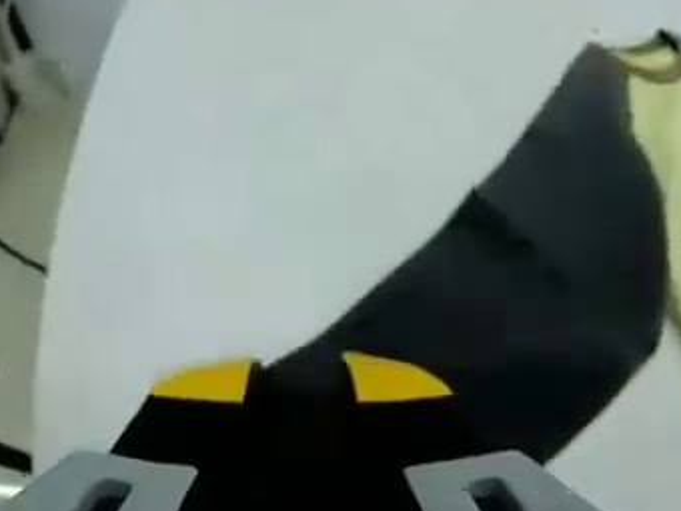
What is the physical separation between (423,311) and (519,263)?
54 millimetres

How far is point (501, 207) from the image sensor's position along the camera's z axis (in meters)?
0.214

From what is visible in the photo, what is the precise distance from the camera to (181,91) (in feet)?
1.015

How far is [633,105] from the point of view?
0.253 metres

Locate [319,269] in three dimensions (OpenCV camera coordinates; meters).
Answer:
(-0.010, 0.007, 0.209)

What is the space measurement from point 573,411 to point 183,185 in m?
0.245

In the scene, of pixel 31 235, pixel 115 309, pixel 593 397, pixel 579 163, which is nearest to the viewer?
pixel 593 397

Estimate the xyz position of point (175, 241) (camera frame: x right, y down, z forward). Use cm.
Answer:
(-9.1, -0.6, 22.4)

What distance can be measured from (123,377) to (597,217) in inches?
9.99

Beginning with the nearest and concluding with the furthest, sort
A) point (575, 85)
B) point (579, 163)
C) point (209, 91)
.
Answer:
point (579, 163) → point (575, 85) → point (209, 91)

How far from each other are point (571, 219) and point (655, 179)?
0.072 m

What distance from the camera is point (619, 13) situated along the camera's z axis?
0.349m

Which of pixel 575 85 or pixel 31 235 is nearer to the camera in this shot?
pixel 575 85

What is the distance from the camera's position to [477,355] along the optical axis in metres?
0.173

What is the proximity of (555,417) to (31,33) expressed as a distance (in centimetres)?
257.5

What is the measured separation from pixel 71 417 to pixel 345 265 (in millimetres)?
156

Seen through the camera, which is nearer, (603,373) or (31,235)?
(603,373)

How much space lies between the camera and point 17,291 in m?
1.122

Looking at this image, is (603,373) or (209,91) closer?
(603,373)

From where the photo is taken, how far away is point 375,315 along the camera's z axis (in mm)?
190

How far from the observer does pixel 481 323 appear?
18.2 cm

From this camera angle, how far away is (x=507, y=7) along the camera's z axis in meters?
0.356

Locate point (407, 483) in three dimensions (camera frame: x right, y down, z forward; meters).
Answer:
(0.012, 0.039, 0.065)
